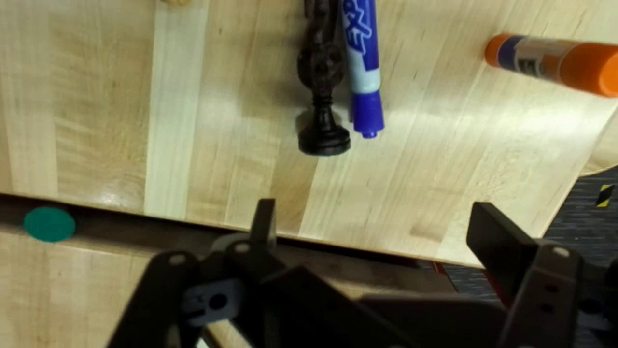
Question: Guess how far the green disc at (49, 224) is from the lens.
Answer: It's roughly 23 centimeters from the lens.

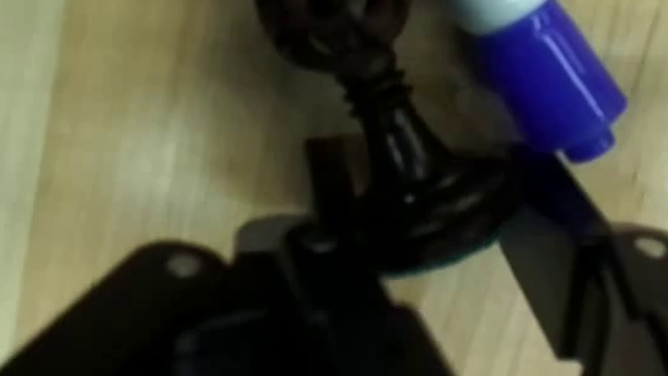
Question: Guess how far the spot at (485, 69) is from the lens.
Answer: It's roughly 15 centimeters from the lens.

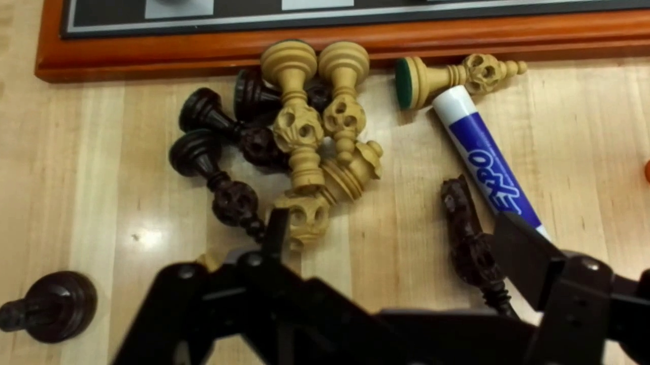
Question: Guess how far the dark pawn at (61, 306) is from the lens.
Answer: It's roughly 19 centimeters from the lens.

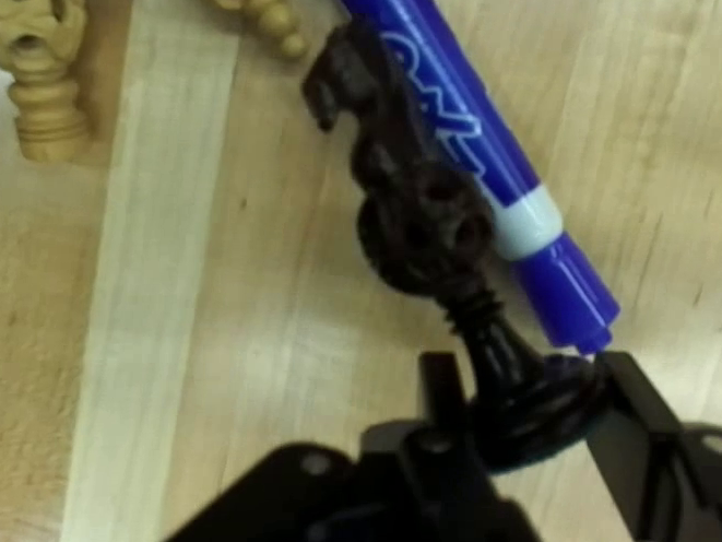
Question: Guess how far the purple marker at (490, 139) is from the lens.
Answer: It's roughly 17 centimeters from the lens.

